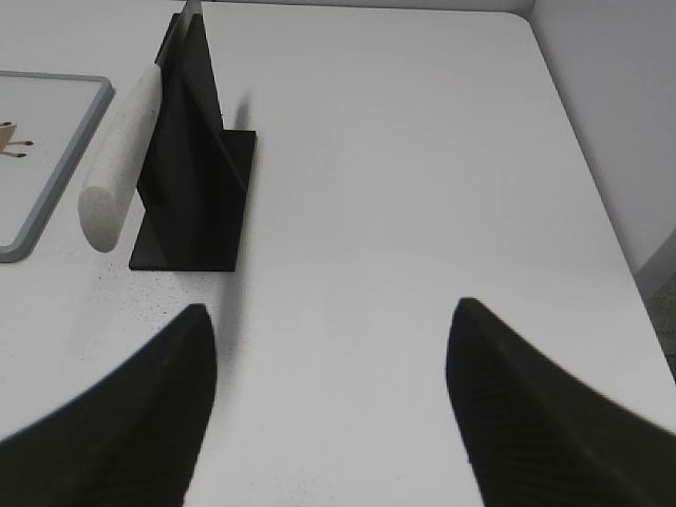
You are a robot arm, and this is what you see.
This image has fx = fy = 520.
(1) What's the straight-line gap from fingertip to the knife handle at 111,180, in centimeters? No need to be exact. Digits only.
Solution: 17
